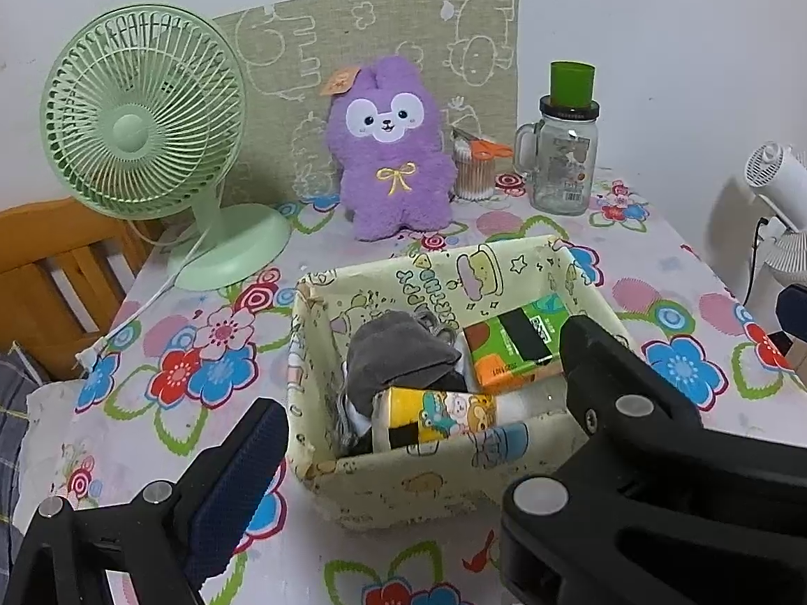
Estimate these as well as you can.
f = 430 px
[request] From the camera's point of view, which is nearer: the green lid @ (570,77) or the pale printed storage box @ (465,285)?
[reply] pale printed storage box
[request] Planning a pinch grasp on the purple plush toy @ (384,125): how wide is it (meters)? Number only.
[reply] 0.12
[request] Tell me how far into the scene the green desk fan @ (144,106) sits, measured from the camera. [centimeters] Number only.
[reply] 27
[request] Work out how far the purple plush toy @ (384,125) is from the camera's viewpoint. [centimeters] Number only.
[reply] 46
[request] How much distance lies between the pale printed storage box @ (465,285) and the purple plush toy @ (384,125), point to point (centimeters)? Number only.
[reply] 24
